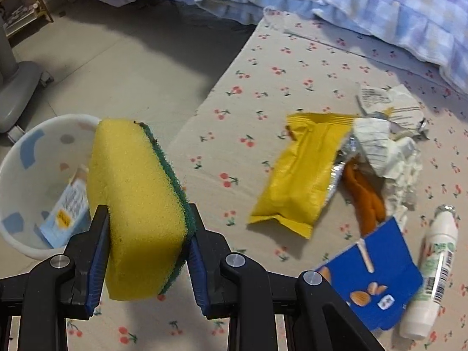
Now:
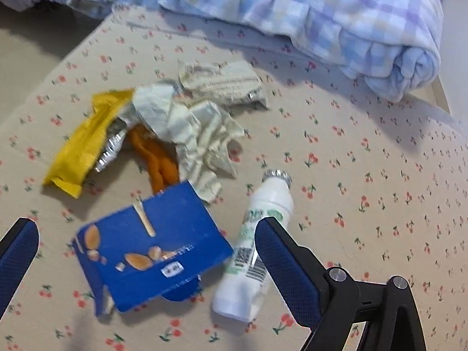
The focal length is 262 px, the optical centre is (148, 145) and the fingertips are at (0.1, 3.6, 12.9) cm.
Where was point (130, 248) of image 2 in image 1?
[355, 286]
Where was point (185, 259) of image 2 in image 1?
[394, 292]
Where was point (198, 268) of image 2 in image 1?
[403, 299]
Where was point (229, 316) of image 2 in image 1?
[412, 337]
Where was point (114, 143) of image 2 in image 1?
[335, 177]
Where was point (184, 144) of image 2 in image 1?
[394, 180]
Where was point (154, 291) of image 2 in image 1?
[374, 325]
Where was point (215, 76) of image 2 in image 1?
[388, 103]
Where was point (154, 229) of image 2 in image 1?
[373, 265]
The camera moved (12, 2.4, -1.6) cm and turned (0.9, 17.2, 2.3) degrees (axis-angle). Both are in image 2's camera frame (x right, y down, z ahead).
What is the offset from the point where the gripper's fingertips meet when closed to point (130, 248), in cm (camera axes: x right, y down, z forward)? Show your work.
Match in image 1: (355, 286)
Lens distortion: too large to triangulate
Depth by eye ≈ 17.1 cm
Right of the camera ≈ -1.2 cm
Down from the camera ≈ 7.1 cm
From the fingertips = (right, down, depth) - fingertips = (-1.2, 7.1, 17.1) - (0.1, 3.6, 12.9) = (-1.3, 3.5, 4.2) cm
Between the fingers? no
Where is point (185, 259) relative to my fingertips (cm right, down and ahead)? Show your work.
Match in image 1: (394, 292)
Lens distortion: too large to triangulate
Depth by eye ≈ 16.2 cm
Right of the camera ≈ 2.5 cm
Down from the camera ≈ 7.6 cm
From the fingertips = (right, down, depth) - fingertips = (2.5, 7.6, 16.2) - (0.1, 3.6, 12.9) = (2.4, 4.0, 3.3) cm
Between the fingers? no
